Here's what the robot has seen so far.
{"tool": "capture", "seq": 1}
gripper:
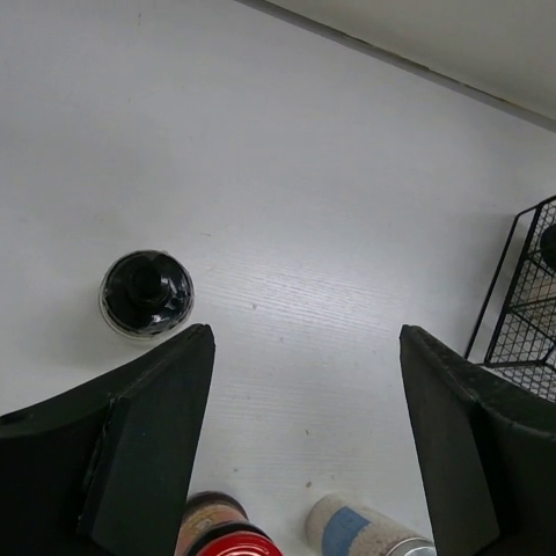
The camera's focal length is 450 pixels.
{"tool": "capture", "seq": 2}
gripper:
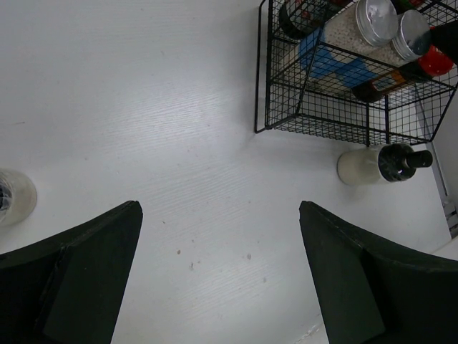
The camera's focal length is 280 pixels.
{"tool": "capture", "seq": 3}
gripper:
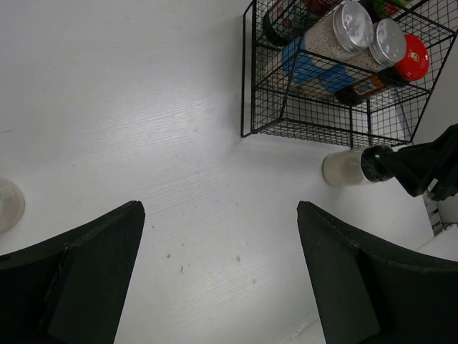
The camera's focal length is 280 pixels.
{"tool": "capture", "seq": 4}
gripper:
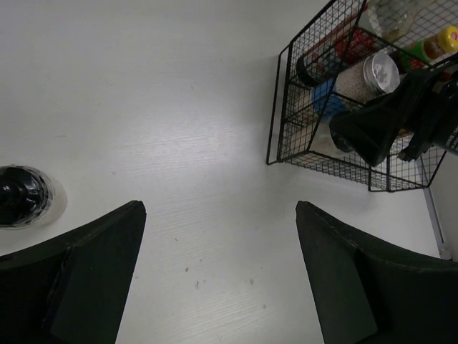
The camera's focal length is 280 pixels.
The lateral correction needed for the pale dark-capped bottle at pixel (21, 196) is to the left.
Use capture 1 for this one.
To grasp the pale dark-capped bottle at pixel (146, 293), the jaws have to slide left.
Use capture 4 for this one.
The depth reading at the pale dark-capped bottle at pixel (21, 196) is 24.6 cm.
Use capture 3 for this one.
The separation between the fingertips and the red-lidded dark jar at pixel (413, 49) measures 39.6 cm.
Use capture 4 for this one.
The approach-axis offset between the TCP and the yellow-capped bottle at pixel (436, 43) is 29.1 cm.
